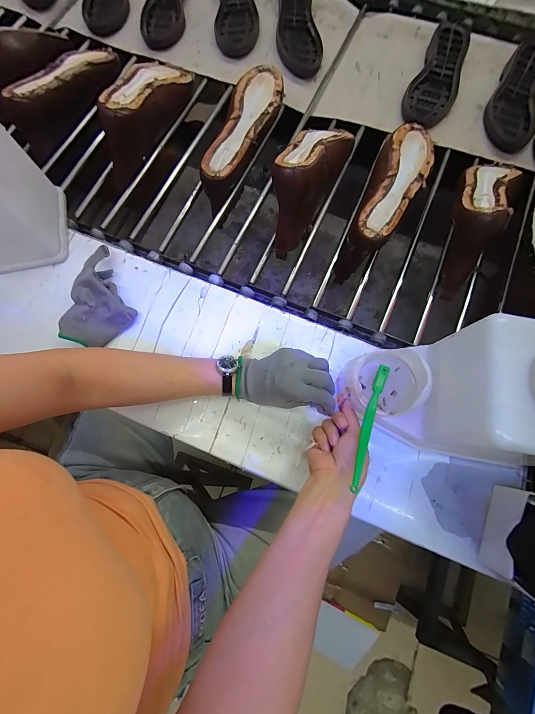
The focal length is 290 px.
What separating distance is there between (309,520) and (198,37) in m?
0.949

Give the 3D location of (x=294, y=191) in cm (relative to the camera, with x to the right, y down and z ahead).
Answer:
(4.2, -25.4, 45.0)

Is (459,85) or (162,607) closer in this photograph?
(162,607)

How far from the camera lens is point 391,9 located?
0.700 m

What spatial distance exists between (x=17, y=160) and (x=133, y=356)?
13.26 inches

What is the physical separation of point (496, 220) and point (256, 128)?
413 mm

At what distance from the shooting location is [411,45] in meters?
0.668

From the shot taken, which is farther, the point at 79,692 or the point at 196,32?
the point at 196,32

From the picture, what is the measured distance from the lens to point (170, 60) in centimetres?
63.3

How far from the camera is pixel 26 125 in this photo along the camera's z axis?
1.765 feet

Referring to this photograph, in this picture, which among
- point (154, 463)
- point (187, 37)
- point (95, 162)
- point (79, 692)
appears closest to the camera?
point (79, 692)

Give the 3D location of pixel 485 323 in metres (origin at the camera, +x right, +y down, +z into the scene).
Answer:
(0.220, -0.034, 0.297)

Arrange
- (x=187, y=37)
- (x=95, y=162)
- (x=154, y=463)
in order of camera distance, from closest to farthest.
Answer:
(x=154, y=463) → (x=95, y=162) → (x=187, y=37)

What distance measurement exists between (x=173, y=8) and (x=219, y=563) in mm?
1125

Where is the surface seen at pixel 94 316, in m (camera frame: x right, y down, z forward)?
(-0.246, -0.057, 0.418)

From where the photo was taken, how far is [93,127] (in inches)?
22.86

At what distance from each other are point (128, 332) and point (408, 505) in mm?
458

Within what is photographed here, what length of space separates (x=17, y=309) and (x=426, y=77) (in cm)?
90.2

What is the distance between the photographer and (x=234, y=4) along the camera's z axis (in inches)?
26.25

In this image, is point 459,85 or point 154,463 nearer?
point 154,463

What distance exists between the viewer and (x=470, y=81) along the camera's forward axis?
627mm

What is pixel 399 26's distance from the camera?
69.1 cm

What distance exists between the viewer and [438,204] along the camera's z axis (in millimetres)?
657
